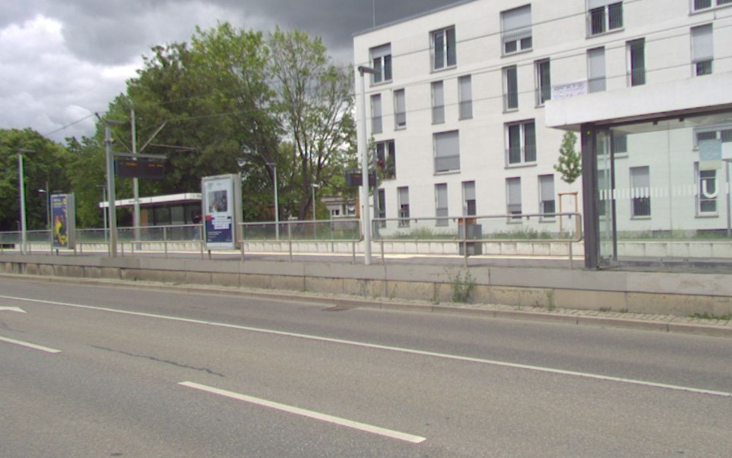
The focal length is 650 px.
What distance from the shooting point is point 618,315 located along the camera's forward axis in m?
9.78

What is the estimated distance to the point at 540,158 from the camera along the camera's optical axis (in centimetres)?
3443

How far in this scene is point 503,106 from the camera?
36.1 meters

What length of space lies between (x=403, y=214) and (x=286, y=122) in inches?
798

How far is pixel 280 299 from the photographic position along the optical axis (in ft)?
48.5

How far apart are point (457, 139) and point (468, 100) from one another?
2259 millimetres

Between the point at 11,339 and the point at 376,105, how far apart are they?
33781mm

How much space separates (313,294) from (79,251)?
11.7 metres

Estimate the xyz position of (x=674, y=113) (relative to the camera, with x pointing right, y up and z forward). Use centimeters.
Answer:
(436, 159, 908)

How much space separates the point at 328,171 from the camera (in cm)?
6501

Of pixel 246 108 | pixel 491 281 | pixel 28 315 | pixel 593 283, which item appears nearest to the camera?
pixel 593 283

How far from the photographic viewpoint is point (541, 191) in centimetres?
3474

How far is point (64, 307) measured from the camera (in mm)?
16251

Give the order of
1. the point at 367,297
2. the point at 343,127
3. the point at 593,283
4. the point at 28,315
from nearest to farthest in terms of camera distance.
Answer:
1. the point at 593,283
2. the point at 367,297
3. the point at 28,315
4. the point at 343,127

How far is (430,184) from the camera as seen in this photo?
3933 centimetres

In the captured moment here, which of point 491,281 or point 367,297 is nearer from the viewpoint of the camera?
point 491,281

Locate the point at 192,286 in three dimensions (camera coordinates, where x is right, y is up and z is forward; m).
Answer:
(-4.62, -1.48, 17.41)

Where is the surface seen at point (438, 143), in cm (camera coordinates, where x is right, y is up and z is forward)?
(438, 502, 3916)

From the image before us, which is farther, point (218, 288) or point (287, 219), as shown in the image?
point (287, 219)

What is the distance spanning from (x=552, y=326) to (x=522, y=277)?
3.69ft

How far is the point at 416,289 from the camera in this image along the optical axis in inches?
489

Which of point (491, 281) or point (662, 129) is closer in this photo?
point (662, 129)

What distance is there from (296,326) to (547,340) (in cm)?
433
